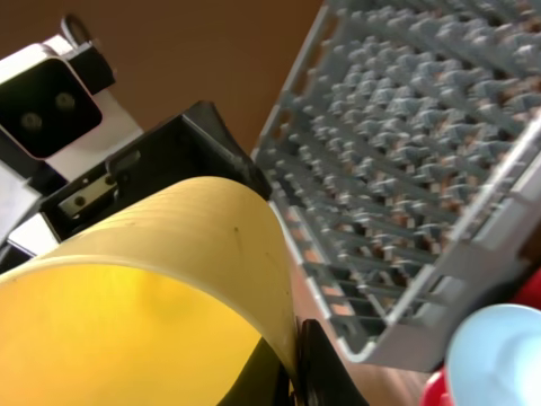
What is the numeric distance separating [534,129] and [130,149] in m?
0.274

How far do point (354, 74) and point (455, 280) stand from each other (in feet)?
1.369

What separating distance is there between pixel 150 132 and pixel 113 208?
0.049m

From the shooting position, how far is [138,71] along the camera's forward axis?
0.697m

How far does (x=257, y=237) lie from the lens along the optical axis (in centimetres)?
11.0

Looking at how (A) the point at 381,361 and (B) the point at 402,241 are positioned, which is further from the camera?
(B) the point at 402,241

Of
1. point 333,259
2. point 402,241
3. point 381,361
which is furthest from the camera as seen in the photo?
point 333,259

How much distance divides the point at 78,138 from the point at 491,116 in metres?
0.385

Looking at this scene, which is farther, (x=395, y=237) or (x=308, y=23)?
(x=308, y=23)

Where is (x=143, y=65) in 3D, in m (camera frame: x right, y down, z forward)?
(-0.234, -0.255, 0.693)

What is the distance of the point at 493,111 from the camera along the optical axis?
37.3 cm

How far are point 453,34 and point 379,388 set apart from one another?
0.435 meters

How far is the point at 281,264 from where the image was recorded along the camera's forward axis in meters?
0.113

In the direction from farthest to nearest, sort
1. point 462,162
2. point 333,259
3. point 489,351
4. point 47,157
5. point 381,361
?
point 333,259, point 462,162, point 381,361, point 489,351, point 47,157

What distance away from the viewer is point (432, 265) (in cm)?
30.2

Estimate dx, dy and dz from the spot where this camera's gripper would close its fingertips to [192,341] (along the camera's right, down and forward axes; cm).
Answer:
(-3.4, 1.6, 4.1)

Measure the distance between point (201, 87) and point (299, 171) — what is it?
26.5 cm

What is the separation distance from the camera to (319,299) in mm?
433

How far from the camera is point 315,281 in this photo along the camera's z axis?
0.460 m

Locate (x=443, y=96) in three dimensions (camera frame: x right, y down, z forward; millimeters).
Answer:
(216, -133, 441)

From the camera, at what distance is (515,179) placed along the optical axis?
0.277 meters

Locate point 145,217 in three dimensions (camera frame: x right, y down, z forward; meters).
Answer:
(-0.030, 0.003, 0.092)

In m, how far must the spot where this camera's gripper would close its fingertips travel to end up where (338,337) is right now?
0.317

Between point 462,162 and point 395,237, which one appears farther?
point 395,237

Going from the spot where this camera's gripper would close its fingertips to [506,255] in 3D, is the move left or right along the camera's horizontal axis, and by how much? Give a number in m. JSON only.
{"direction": "right", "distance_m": 0.203}

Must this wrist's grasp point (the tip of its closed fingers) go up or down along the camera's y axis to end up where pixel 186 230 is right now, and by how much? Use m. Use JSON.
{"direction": "up", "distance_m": 0.028}

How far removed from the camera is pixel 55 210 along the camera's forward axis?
20.5 centimetres
